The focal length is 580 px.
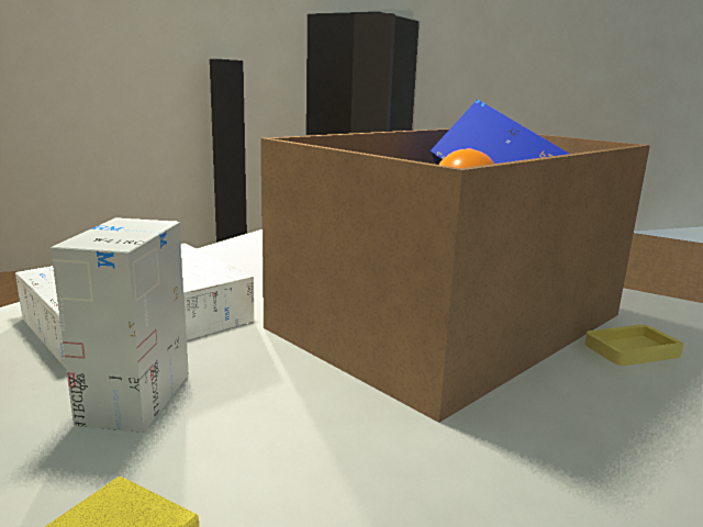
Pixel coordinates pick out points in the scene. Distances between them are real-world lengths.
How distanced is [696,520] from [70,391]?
1.568 ft

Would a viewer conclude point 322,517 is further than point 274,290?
No

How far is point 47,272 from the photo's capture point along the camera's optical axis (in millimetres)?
664

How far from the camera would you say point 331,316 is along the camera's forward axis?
58.2 cm

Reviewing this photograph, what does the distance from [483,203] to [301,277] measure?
8.70 inches

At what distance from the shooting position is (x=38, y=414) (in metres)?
0.494

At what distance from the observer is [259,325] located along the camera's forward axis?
0.686m

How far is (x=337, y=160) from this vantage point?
53.2 cm

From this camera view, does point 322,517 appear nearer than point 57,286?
Yes

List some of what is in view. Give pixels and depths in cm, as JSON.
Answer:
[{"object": "box", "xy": [122, 321], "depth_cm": 44.4}, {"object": "tray", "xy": [634, 340], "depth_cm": 67.3}]

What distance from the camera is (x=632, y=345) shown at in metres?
0.661

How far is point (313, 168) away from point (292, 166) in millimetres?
33

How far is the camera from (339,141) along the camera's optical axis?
0.681 meters

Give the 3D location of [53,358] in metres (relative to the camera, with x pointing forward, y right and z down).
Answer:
(0.590, -0.305, 0.097)

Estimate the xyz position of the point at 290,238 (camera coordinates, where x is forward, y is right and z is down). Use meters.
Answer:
(0.607, -0.064, -0.026)

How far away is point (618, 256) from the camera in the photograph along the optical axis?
2.318 ft

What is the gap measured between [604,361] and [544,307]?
0.102 m

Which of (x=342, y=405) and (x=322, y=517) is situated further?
(x=342, y=405)
